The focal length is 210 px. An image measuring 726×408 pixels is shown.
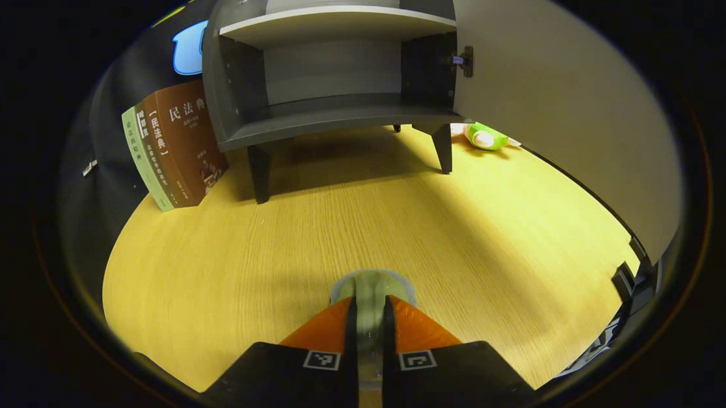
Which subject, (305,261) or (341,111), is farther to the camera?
(341,111)

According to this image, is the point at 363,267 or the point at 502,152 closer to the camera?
the point at 363,267

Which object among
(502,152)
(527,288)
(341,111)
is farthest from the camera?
(502,152)

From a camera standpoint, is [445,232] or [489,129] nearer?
[445,232]

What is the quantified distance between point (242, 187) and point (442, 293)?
0.407 m

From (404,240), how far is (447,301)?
10.2 centimetres

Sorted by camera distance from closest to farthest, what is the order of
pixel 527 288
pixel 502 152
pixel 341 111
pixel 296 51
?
pixel 527 288 → pixel 341 111 → pixel 296 51 → pixel 502 152

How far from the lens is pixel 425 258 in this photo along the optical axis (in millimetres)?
229

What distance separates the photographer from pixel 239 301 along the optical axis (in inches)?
7.11

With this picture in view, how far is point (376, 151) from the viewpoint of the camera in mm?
461

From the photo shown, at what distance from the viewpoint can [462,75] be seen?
0.235 metres

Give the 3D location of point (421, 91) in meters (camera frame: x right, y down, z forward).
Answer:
(0.133, -0.295, 0.399)

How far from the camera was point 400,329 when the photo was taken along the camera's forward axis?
3.46 inches

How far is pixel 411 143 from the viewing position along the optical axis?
498 millimetres

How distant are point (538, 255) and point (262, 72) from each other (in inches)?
27.48

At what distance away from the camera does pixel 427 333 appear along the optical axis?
8.1 cm

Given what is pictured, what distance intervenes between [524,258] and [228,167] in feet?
2.142

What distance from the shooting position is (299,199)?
1.086 ft

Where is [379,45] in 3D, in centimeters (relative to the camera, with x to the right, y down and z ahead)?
(4.0, -48.4, 40.2)

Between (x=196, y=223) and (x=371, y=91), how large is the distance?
0.552 meters

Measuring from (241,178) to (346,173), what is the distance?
0.244 meters

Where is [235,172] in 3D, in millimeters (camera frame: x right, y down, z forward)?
(-312, -87, 436)

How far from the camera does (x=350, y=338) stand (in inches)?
3.20
